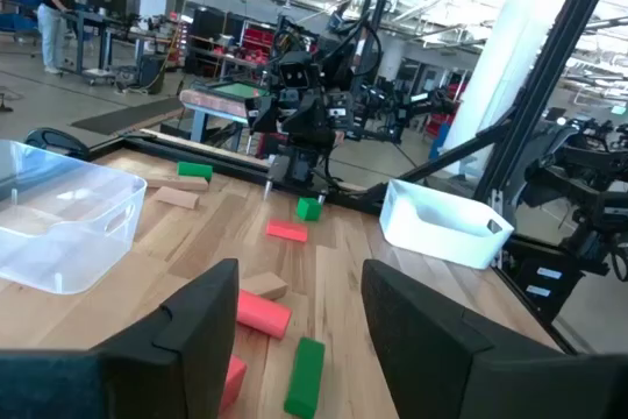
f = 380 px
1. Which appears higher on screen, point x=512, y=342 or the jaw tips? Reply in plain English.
The jaw tips are higher in the image.
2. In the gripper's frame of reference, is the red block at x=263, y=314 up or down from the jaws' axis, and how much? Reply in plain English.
Go 15.4 cm down.
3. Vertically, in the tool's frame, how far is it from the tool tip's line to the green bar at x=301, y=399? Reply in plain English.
I'd say 17.4 cm down.
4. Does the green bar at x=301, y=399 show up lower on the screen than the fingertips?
Yes.
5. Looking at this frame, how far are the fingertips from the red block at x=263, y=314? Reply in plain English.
Something like 25.6 cm.
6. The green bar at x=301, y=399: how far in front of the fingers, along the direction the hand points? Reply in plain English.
Around 12.2 cm to go.
